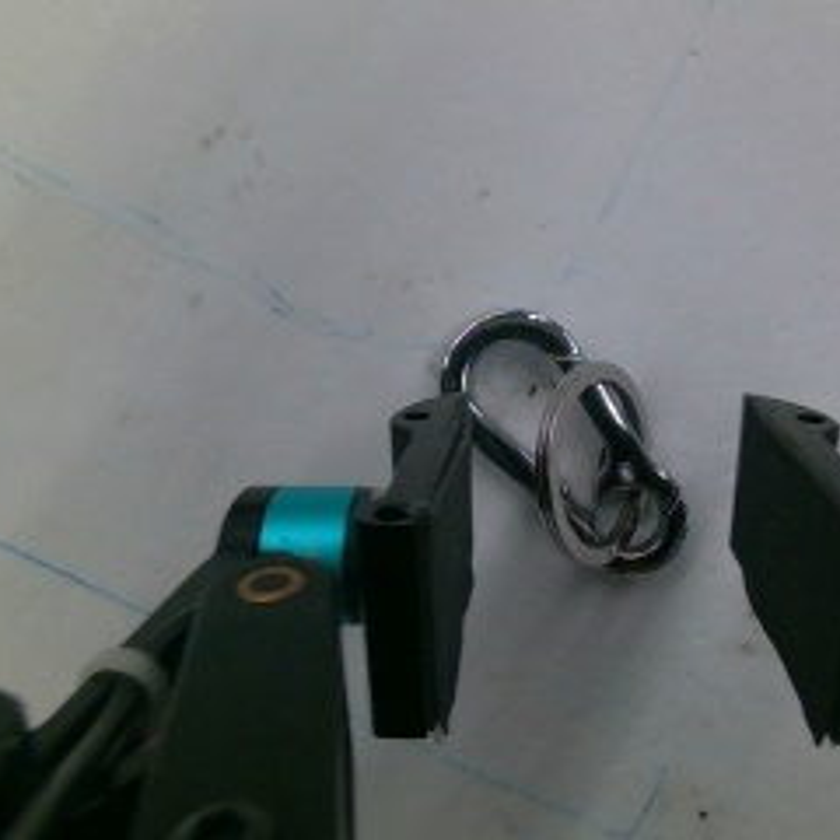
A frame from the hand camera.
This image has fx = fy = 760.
### How wide is the silver carabiner where the fingers would close on it in millimetres? Reply in plain English.
About 24 mm.

### Determine the length of the silver carabiner. (in millimetres) Reply in plain English.
close to 50 mm

